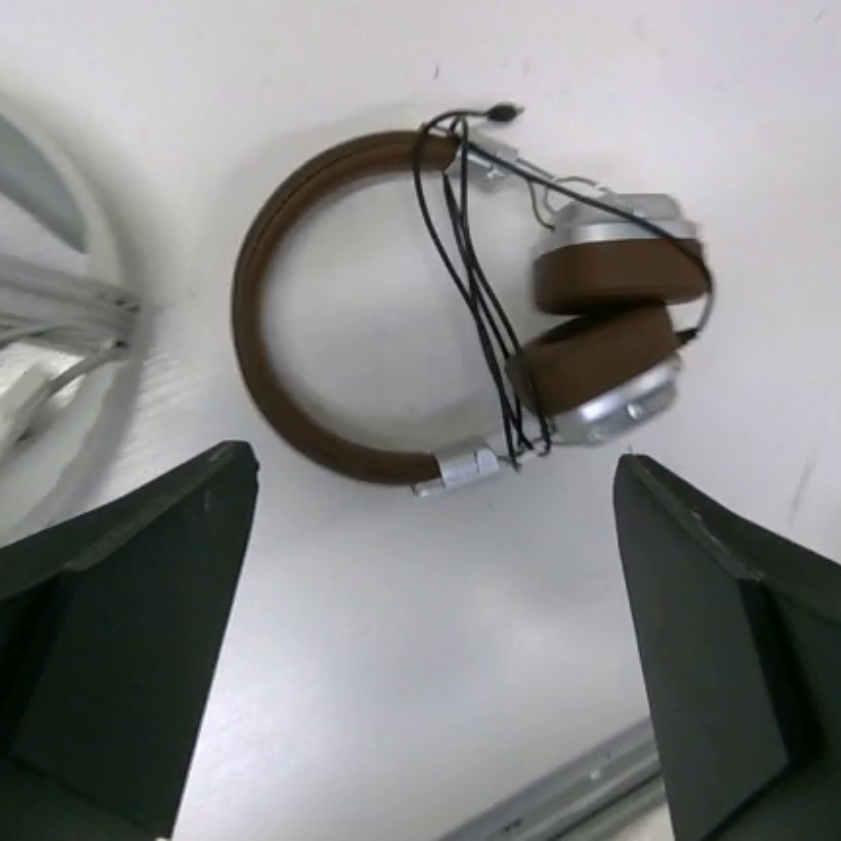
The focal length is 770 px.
### Judging by the image, how wide do you think the headphones at (620, 255) is? (Unit: inches)
8.0 in

### In three-dimensional space, how far apart are the brown headband at (376, 155) and the headphones at (620, 255)? (Unit: inches)
4.4 in

